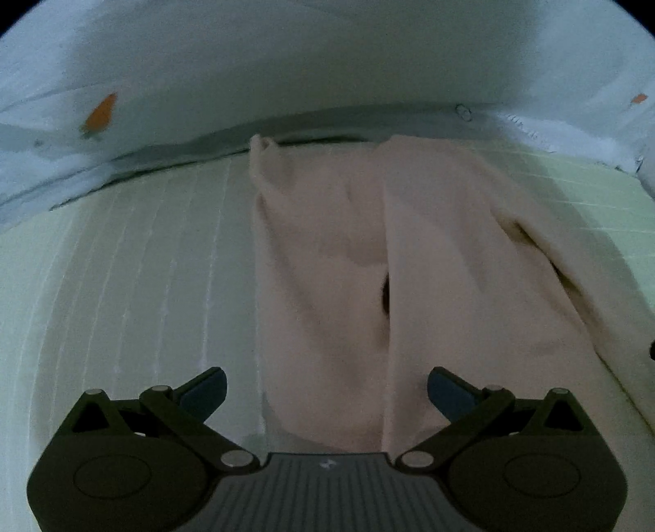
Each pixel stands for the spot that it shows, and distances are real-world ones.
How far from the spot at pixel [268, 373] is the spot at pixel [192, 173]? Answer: about 233 millimetres
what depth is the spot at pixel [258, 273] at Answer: about 202 millimetres
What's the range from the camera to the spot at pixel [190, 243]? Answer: about 224 millimetres
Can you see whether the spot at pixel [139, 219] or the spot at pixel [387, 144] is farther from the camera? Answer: the spot at pixel [387, 144]
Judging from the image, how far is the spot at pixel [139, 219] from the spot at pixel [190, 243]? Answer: about 80 millimetres
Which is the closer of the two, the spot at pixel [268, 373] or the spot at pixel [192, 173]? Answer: the spot at pixel [268, 373]
